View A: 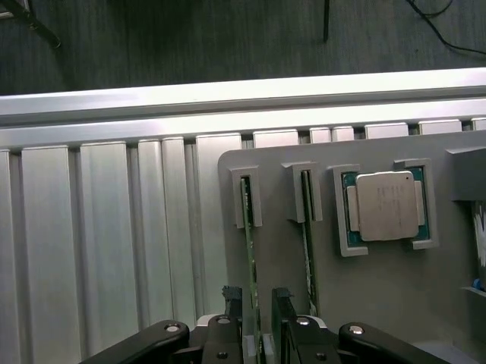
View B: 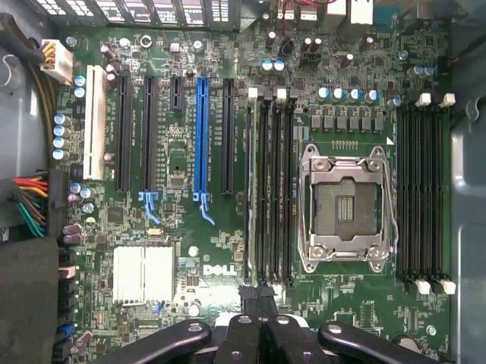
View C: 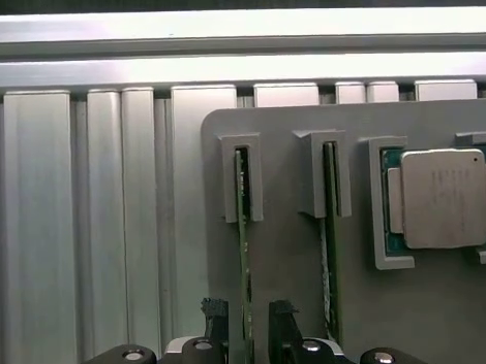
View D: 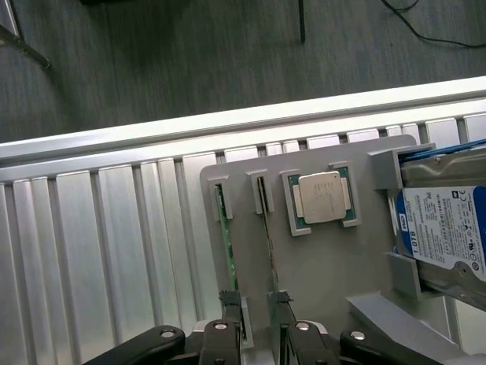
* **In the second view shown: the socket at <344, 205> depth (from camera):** 9.5 inches
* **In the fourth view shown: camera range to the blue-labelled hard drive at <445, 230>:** 8.5 inches
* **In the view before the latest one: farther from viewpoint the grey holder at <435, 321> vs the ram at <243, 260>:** The grey holder
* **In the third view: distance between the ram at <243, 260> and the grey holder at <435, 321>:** 3.9 inches
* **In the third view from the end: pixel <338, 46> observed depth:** 9.7 inches
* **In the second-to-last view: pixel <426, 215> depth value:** 7.1 inches
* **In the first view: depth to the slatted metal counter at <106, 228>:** 8.0 inches
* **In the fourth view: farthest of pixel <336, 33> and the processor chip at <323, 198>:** Pixel <336, 33>
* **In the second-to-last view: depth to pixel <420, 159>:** 7.1 inches
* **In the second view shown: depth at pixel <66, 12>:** 8.6 inches
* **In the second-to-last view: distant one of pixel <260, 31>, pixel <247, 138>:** Pixel <260, 31>
